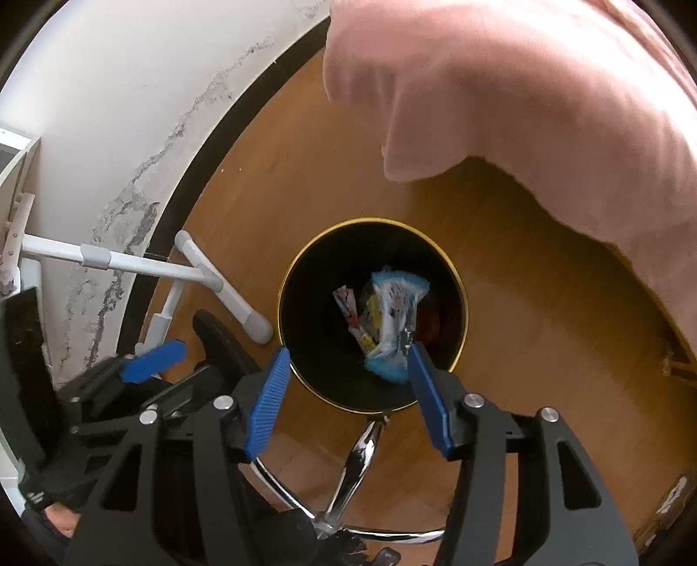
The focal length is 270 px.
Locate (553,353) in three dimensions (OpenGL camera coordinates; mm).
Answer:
(435, -143, -433)

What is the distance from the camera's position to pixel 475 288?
1.657 feet

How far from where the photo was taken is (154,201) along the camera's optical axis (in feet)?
2.188

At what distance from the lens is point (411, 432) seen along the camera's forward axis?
515 mm

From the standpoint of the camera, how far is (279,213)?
0.670 m

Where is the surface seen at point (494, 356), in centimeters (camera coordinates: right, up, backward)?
(29.8, -14.3, -47.8)

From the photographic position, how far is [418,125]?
0.792 feet

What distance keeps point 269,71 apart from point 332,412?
1.078 m

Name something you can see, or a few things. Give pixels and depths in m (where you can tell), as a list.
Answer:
- blue-and-white plastic wrapper [394,331]
- round black bin [305,295]: 0.408 m

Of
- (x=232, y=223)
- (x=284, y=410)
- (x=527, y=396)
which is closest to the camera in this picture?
(x=527, y=396)

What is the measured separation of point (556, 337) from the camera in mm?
436

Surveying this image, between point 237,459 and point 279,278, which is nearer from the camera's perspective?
point 237,459

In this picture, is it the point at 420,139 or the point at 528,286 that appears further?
the point at 528,286

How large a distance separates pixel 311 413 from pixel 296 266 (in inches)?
16.20

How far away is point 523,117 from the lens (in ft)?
0.523

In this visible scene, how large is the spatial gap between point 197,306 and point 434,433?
82.4 cm

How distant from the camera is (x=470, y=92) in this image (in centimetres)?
16.7

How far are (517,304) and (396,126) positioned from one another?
1.387ft
